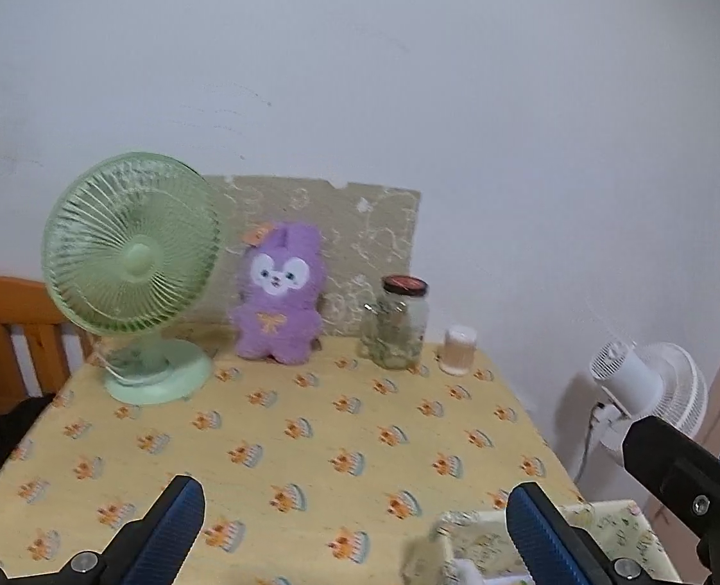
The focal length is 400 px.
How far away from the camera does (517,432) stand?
49.6 cm

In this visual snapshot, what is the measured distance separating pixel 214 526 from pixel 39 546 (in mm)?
189

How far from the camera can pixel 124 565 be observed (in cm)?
5.7

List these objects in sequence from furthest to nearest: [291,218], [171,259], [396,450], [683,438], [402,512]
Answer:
[291,218], [396,450], [171,259], [402,512], [683,438]

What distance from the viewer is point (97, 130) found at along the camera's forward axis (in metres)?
0.552

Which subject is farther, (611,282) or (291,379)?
(611,282)

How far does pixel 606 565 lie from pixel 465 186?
67.0 cm

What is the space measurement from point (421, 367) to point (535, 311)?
0.295m

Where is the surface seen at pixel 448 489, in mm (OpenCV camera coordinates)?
(99, 211, 383)

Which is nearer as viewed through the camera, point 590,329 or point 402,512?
point 402,512

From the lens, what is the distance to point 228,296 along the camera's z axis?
683mm

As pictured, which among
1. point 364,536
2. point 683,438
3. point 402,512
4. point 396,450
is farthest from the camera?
point 396,450

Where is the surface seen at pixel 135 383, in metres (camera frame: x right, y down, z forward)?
(-0.309, 0.112, 0.469)

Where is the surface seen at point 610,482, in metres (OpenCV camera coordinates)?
(0.839, 0.577, 0.997)

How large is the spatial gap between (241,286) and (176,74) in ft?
1.302

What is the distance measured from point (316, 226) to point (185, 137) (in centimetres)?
27.8

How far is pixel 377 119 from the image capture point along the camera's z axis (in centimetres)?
61.8

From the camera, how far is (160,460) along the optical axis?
0.370m

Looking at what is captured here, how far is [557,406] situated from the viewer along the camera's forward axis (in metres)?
0.845

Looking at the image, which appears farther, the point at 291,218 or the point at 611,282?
the point at 611,282

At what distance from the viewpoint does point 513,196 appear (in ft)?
2.235

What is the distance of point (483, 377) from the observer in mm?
639

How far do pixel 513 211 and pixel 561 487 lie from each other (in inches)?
19.18
